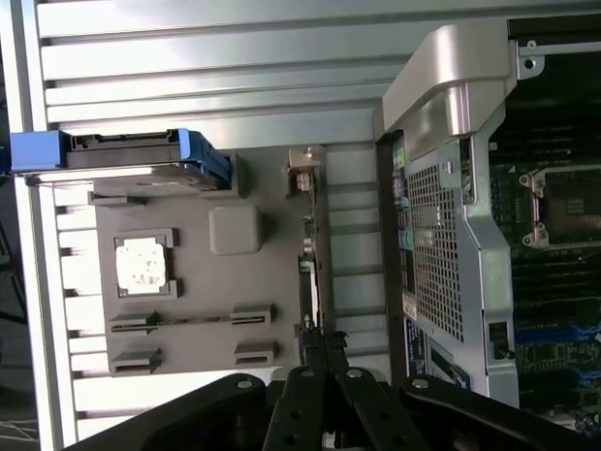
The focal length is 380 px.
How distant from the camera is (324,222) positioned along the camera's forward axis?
14.24 inches

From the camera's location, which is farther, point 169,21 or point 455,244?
point 169,21

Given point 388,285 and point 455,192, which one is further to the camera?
point 388,285

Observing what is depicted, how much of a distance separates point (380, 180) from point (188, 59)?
0.214 meters

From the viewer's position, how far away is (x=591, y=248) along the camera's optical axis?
348 millimetres

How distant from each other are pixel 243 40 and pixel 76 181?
0.221m

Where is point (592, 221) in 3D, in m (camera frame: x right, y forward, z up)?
(0.270, 0.347, 0.004)

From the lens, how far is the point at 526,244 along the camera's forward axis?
34.8 centimetres

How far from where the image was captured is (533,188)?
0.345 metres

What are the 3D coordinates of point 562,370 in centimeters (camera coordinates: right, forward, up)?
(24.6, 35.1, -13.5)

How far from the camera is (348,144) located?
364mm

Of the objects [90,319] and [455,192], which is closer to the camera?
[455,192]

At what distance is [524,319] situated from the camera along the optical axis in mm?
347

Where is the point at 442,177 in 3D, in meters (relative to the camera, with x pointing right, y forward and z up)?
(0.079, 0.212, 0.026)

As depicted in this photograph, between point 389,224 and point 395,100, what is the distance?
0.115 m

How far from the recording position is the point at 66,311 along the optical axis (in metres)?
0.363

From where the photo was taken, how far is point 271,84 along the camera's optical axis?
0.363 m

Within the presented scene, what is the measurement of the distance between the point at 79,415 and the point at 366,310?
29.8cm

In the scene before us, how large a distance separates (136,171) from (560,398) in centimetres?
41.1

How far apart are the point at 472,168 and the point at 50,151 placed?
0.229m

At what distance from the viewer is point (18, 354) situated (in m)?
1.205

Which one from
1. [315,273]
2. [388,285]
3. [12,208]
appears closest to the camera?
[315,273]

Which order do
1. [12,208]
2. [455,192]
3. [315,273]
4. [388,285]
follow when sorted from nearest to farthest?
1. [455,192]
2. [315,273]
3. [388,285]
4. [12,208]
